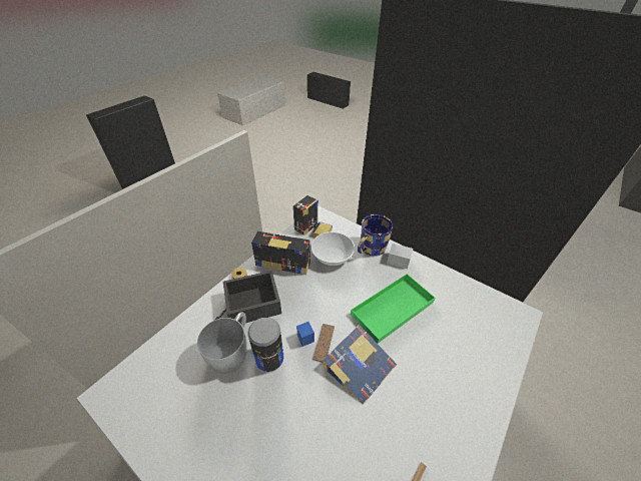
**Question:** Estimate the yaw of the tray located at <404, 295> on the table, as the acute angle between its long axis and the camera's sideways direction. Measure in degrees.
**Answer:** 36°

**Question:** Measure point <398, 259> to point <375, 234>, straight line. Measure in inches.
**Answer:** 3.9 inches

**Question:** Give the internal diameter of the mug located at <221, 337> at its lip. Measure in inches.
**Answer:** 3.8 inches

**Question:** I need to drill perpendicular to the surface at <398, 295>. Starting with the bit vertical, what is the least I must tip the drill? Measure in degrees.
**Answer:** 0°

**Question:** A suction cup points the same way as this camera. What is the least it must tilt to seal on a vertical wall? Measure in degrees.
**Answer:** 44°

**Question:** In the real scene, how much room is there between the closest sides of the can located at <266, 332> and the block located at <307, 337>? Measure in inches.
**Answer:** 1.8 inches

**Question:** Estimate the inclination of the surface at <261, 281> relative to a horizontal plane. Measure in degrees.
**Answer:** 89°

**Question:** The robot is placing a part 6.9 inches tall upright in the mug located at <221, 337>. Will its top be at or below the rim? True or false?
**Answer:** false

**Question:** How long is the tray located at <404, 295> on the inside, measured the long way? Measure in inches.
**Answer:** 7.8 inches

